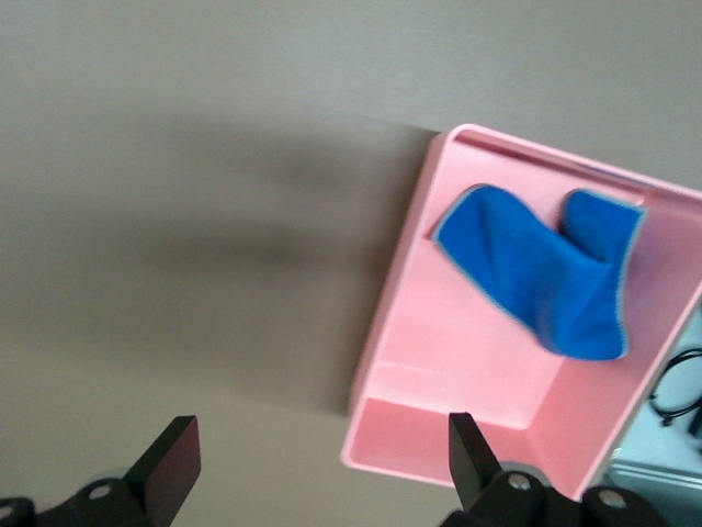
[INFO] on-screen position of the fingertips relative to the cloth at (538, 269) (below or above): below
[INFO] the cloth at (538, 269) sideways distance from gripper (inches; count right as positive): 8
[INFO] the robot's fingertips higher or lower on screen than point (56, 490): higher
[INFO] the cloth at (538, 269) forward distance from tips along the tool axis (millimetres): 254
